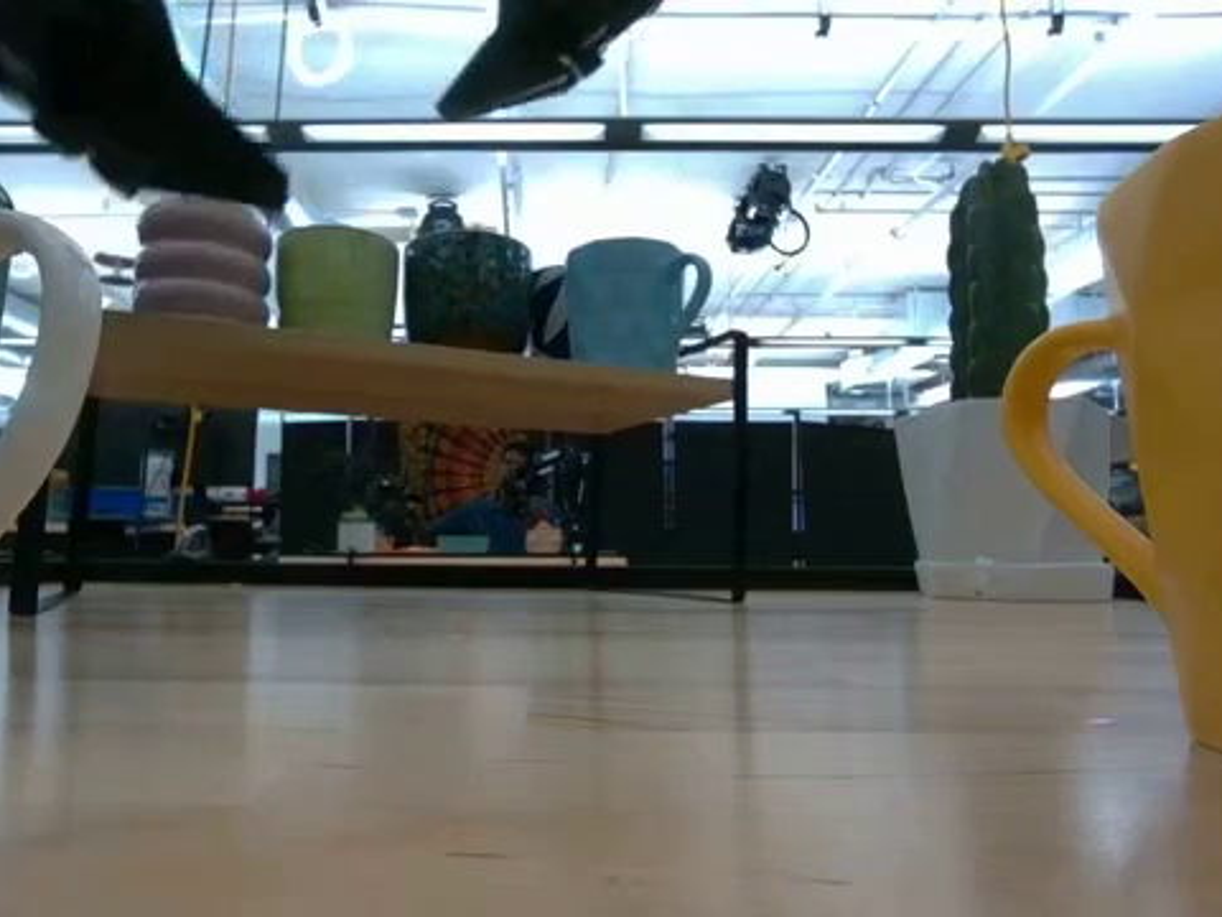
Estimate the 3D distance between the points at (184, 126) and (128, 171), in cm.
5.9
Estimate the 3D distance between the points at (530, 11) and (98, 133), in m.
0.24
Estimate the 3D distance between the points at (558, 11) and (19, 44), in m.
0.28
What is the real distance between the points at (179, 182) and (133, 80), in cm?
5.6
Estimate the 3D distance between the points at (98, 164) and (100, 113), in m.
0.10
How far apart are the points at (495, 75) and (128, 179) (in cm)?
21.1
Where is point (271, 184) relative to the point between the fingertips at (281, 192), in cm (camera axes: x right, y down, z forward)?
0.1, 0.3, -1.9
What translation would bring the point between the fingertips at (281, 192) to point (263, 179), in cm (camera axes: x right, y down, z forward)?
-0.1, 0.1, -2.1
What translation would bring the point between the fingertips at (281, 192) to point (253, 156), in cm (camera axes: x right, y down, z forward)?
-0.4, -0.7, -2.5
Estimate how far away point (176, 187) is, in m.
0.38
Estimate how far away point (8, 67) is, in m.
0.28
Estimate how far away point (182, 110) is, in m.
0.34
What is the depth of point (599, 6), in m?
0.40
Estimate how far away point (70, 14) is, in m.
0.29
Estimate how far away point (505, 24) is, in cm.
46.3
